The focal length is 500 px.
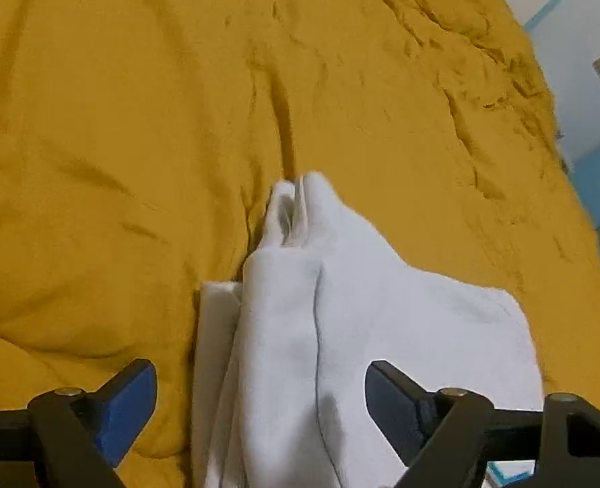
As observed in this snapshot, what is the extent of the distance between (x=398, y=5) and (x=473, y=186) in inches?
18.94

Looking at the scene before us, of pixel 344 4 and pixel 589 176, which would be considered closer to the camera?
pixel 344 4

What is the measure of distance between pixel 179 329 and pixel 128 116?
101mm

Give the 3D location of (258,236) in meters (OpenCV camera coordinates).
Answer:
(-0.020, -0.003, 0.240)

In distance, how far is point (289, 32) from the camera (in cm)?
40.6

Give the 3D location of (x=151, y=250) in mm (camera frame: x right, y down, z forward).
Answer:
(-57, 2, 188)

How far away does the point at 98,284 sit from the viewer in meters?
0.16

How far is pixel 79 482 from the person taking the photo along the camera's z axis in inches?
2.54

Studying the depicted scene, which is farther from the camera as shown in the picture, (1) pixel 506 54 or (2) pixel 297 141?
(1) pixel 506 54

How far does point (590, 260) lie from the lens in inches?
34.31

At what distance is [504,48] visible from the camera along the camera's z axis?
117.9cm

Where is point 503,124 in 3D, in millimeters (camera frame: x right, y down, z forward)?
(380, -221, 859)

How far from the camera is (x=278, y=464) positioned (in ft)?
0.46

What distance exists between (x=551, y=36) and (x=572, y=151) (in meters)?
0.61

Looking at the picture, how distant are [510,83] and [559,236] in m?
0.69

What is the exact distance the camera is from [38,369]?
0.432 feet

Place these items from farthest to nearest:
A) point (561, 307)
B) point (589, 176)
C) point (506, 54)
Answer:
1. point (589, 176)
2. point (506, 54)
3. point (561, 307)

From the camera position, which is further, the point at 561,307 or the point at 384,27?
the point at 384,27

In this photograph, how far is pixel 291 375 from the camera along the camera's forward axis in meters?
0.16

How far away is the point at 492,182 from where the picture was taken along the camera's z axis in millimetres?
580

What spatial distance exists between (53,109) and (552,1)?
6.431 ft

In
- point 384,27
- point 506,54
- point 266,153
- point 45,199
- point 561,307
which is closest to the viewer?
point 45,199

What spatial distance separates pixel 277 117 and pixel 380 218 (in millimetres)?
96
